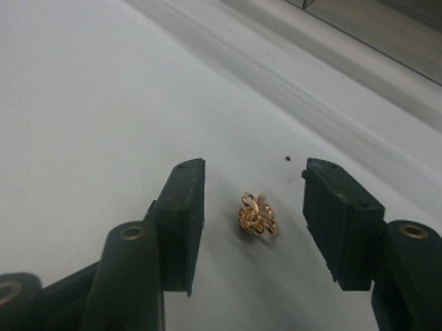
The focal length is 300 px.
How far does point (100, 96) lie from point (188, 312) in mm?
106

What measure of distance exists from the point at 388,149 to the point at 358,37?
49 mm

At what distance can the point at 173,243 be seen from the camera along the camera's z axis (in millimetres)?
69

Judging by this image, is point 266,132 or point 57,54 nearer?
point 266,132

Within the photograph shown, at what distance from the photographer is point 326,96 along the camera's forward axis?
14.4 cm

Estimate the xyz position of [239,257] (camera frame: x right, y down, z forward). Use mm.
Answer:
(7, 34, 111)

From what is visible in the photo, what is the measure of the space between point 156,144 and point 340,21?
0.301 ft

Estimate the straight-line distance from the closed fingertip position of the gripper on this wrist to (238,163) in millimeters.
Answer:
18

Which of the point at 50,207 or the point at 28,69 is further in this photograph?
the point at 28,69

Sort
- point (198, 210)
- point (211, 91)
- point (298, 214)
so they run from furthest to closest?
point (211, 91) → point (298, 214) → point (198, 210)

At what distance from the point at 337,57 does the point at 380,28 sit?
0.157ft

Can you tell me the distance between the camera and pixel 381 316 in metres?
0.065

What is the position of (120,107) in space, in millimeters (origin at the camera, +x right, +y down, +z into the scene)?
(-47, -28, 144)

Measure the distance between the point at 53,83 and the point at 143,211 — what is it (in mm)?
86

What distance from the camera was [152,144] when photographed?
0.134 m

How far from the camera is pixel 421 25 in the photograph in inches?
3.81

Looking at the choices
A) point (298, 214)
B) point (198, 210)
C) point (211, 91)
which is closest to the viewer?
point (198, 210)

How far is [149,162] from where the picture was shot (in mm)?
130

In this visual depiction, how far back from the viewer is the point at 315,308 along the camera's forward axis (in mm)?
102

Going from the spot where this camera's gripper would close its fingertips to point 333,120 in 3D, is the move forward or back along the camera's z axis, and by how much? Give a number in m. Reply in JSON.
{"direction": "forward", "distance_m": 0.025}

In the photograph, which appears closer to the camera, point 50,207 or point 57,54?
point 50,207

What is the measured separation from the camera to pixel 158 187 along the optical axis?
0.124 meters

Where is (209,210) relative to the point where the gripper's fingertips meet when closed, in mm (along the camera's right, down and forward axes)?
(-16, 11, 7)

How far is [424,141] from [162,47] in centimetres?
13.7

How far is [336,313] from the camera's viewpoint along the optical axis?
101 mm

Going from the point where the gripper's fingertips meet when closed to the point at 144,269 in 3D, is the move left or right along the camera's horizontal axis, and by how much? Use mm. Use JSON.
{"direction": "left", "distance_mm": 26}

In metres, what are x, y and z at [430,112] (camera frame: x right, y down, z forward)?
(0.099, -0.025, 0.138)
